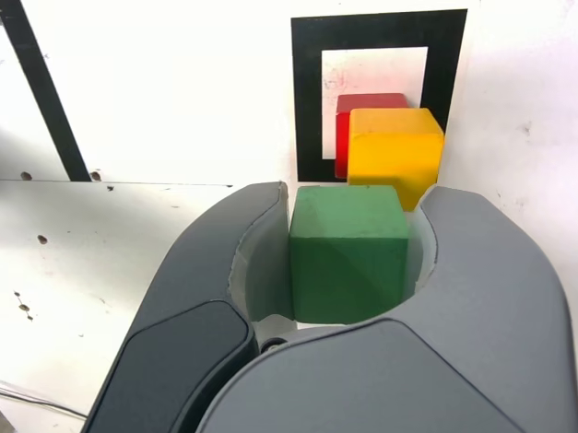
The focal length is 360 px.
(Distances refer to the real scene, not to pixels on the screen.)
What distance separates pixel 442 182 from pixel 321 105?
99mm

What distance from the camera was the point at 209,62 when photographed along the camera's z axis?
0.753ft

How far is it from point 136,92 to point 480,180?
24.3cm

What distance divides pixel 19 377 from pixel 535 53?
0.656 meters

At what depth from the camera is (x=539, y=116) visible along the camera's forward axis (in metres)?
0.218

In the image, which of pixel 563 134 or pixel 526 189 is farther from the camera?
pixel 526 189

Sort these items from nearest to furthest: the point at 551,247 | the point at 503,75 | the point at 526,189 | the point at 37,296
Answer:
the point at 503,75 → the point at 526,189 → the point at 551,247 → the point at 37,296

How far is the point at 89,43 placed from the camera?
234 millimetres

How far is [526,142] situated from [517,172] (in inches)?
0.83

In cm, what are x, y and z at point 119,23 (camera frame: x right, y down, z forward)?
(-10.7, -12.1, 22.4)

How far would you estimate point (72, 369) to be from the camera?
452 millimetres

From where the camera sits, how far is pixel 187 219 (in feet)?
0.979

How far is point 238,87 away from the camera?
0.772ft

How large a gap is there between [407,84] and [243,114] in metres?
0.107

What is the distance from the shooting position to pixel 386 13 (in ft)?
0.661

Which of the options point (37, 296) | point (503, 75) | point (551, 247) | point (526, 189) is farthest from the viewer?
point (37, 296)

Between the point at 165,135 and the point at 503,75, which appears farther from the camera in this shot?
the point at 165,135

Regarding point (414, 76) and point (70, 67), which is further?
point (70, 67)

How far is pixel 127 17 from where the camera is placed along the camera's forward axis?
0.728ft

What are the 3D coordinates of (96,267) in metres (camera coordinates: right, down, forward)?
(-0.187, 0.050, 0.345)

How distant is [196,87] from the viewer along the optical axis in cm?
23.9

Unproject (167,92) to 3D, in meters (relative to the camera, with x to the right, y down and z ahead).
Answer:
(-0.083, -0.084, 0.244)

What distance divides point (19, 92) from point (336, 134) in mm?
234
